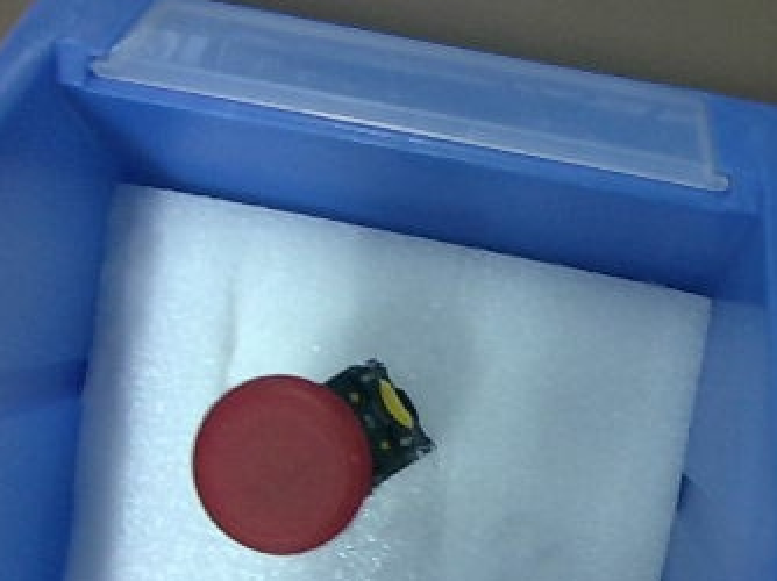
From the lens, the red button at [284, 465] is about nine inches away.
